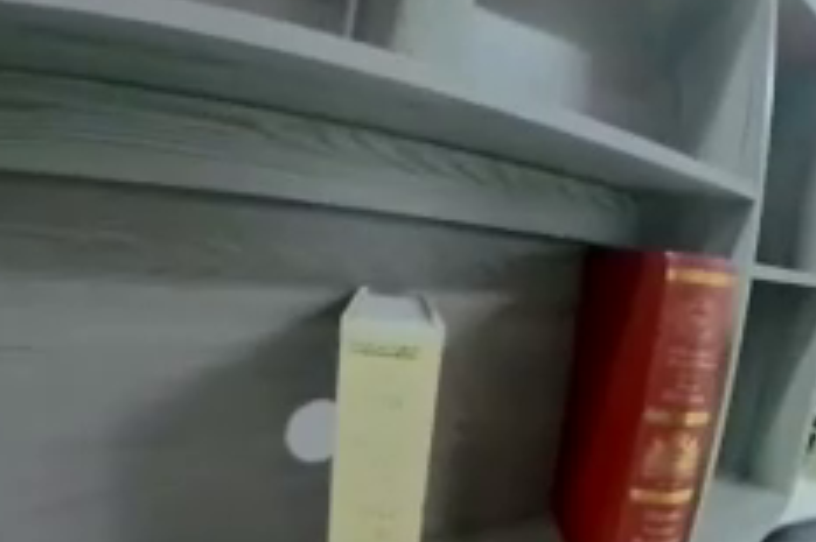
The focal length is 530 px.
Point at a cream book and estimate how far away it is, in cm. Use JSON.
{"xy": [390, 333], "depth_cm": 22.8}
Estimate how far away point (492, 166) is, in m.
0.382
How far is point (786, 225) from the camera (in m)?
0.604
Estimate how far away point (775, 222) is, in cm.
61.5
